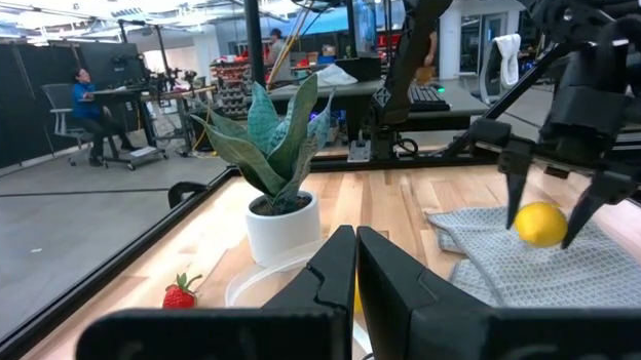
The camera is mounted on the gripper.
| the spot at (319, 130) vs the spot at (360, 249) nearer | spot at (360, 249) |
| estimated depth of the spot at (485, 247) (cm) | 39.2 |
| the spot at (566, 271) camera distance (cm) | 32.7 |
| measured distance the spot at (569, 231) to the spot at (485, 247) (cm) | 9.4 |
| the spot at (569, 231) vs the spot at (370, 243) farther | spot at (569, 231) |
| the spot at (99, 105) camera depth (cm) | 371.5 |
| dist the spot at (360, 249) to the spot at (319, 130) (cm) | 32.4 |
